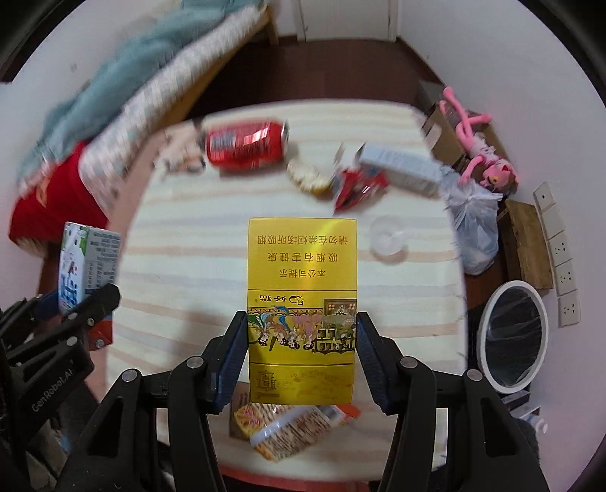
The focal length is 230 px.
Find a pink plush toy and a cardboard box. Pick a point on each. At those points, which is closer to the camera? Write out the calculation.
Pink plush toy: pixel (493, 173), depth ≈ 50.5 cm
Cardboard box: pixel (302, 262), depth ≈ 11.3 cm
Depths: 11.3 < 50.5
Closer: cardboard box
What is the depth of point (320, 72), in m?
1.140
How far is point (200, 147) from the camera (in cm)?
35.0
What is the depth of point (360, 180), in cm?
23.8
